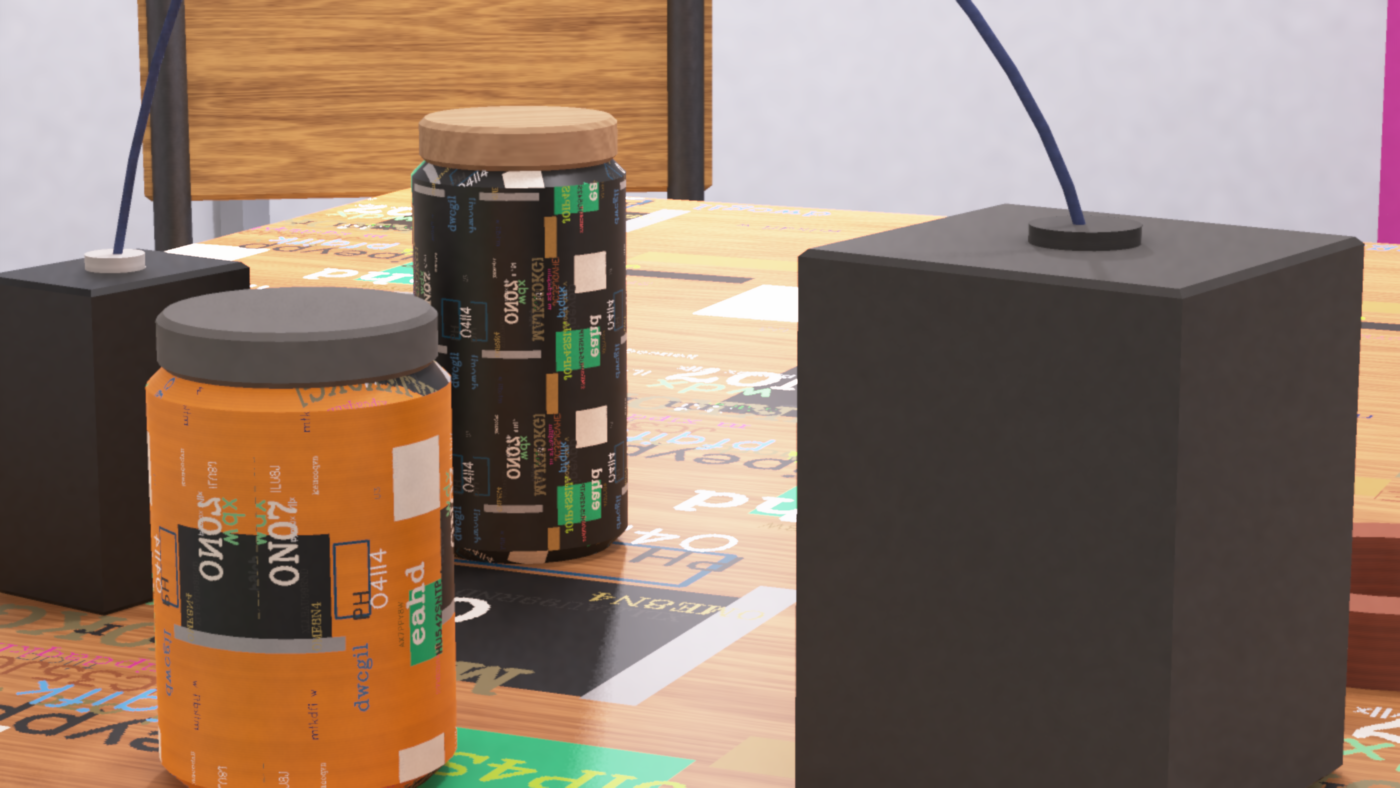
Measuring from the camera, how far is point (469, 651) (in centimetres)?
99.3

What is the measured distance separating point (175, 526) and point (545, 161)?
10.78 inches

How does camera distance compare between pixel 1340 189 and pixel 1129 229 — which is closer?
pixel 1129 229

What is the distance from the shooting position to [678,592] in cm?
106.2

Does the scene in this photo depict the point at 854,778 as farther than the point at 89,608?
No

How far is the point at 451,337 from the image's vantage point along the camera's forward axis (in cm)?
108.4

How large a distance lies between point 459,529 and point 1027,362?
0.353 metres

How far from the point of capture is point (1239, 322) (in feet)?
2.588

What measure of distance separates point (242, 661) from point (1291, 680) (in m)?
0.279

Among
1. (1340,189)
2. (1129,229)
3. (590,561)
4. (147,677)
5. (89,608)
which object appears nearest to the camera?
(1129,229)

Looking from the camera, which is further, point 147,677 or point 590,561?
point 590,561

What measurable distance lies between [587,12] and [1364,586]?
1358 millimetres

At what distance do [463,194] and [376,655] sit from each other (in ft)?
0.891

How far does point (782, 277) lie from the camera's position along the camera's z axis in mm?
1693

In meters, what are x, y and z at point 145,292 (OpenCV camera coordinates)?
(-0.181, -0.033, 1.029)

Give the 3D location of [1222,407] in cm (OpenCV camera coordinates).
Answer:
(13.1, 0.3, 78.7)

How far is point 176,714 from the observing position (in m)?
0.849

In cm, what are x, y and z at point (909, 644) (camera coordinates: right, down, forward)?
(5.5, 6.6, 82.5)

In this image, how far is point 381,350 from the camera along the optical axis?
2.711 feet

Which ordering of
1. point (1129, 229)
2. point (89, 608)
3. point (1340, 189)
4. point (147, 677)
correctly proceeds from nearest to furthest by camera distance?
point (1129, 229) < point (147, 677) < point (89, 608) < point (1340, 189)

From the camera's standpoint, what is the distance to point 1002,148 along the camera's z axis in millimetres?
3912

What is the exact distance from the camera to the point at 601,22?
2.322 m

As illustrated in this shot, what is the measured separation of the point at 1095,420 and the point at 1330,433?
0.093m
